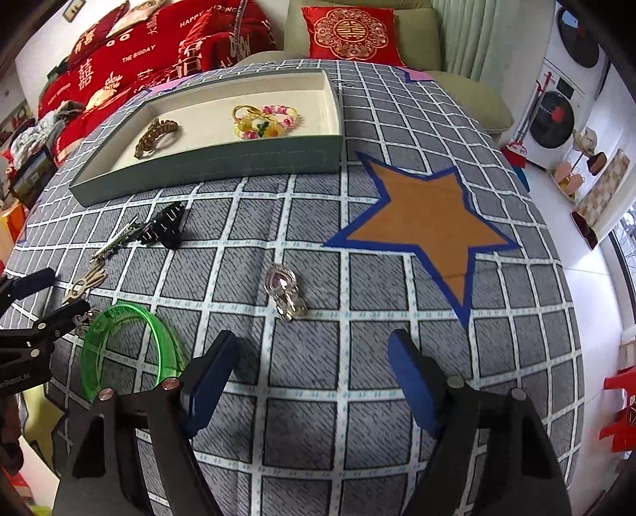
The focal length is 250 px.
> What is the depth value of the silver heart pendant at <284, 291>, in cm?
13.1
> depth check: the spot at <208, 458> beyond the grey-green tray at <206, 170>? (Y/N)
N.
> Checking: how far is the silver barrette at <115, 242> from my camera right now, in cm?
14.9
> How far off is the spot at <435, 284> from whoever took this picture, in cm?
13.5
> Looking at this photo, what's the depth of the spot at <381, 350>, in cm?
11.8
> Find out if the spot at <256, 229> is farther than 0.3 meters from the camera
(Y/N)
N.
